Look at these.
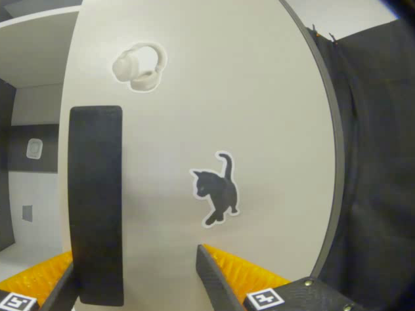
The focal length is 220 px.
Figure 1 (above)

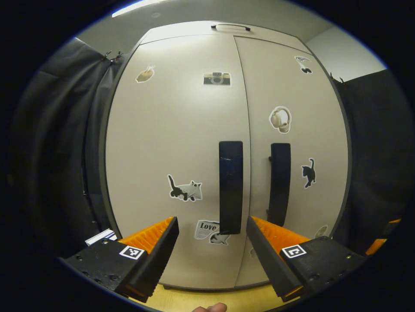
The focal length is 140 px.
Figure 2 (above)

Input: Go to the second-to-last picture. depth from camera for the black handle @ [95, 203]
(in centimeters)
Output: 9.4
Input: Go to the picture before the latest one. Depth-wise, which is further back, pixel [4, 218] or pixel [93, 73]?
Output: pixel [4, 218]
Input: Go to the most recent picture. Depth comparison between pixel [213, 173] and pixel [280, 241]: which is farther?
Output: pixel [213, 173]
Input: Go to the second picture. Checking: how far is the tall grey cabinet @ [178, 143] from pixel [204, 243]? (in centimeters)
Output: 17.9
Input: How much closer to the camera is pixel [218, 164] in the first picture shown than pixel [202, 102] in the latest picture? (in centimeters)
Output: 4.4
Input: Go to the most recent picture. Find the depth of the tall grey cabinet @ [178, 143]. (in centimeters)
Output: 18.9
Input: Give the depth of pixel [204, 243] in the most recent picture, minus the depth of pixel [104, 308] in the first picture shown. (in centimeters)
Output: 6.2
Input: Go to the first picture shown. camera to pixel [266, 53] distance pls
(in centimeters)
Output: 17.5
